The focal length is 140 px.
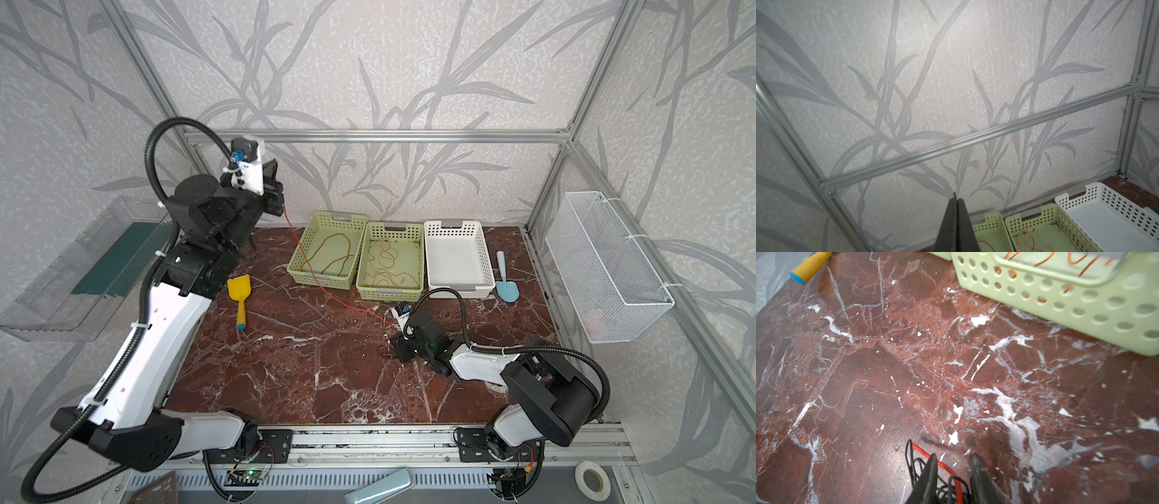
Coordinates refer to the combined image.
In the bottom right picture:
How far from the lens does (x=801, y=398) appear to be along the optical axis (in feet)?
0.700

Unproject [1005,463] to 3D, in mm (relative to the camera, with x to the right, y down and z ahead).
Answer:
(43, 65, 116)

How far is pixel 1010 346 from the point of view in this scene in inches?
5.72

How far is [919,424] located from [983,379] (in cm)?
8.0

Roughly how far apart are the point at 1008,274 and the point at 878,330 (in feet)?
0.599

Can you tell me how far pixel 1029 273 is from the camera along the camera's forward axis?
113 mm

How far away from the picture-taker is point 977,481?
0.227 feet

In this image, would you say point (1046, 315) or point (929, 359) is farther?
point (929, 359)

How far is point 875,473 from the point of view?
0.144 m

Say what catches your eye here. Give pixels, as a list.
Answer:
- black cable [906, 455]
- red cable [924, 453]

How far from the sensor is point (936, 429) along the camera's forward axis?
0.140m

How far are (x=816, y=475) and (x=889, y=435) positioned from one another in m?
0.102

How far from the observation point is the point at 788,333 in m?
0.288

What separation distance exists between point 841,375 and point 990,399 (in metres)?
0.208

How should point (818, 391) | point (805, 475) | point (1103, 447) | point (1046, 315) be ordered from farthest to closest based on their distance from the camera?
point (818, 391) → point (805, 475) → point (1046, 315) → point (1103, 447)

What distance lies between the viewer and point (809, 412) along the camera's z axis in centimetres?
19.9

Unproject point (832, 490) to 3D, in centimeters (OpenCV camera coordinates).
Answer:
(-12.9, 11.1, 15.2)

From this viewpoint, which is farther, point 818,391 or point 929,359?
point 818,391
